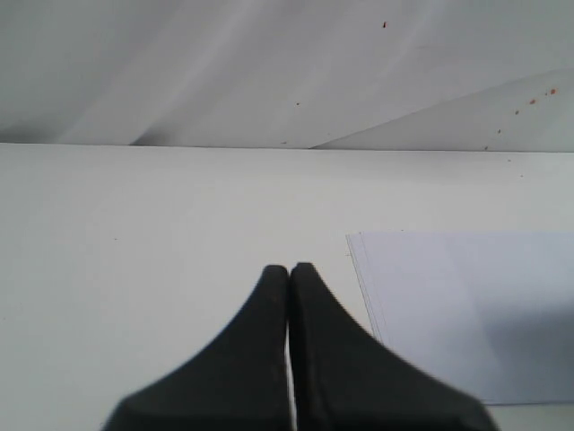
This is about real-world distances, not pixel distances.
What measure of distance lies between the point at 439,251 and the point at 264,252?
0.188 meters

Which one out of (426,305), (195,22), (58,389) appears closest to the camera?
(58,389)

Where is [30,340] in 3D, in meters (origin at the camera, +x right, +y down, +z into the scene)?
(-0.211, 0.120, 0.369)

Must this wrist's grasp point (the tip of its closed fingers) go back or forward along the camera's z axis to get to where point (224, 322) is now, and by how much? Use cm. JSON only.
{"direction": "forward", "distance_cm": 26.7}

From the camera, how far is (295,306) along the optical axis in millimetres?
96

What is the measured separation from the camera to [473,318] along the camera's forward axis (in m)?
0.394

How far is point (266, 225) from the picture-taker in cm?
51.9

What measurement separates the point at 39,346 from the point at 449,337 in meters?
0.339

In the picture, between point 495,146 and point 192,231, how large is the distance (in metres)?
0.523

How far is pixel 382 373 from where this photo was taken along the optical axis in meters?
0.067

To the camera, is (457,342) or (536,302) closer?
(457,342)

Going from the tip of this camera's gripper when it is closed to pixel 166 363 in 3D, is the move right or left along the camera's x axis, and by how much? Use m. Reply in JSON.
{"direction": "left", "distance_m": 0.095}

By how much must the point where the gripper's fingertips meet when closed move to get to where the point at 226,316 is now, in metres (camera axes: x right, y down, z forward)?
(-0.054, 0.075, 0.274)

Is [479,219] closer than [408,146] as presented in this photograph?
Yes

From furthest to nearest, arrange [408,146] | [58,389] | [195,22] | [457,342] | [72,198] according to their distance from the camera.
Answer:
[408,146], [195,22], [72,198], [457,342], [58,389]

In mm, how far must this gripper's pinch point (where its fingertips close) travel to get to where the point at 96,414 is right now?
264

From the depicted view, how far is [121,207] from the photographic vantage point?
0.555 metres

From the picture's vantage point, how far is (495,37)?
626mm

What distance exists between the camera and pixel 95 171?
641 mm

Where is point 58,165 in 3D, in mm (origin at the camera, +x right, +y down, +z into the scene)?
(-334, -44, 657)

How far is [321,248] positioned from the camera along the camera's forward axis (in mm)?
481

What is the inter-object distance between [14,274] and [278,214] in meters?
0.283

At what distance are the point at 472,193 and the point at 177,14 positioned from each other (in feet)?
1.543

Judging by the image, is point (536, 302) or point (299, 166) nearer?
point (536, 302)

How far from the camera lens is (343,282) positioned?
1.422ft

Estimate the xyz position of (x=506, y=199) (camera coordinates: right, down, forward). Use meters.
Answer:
(0.288, 0.005, 0.580)

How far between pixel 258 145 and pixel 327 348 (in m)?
0.681
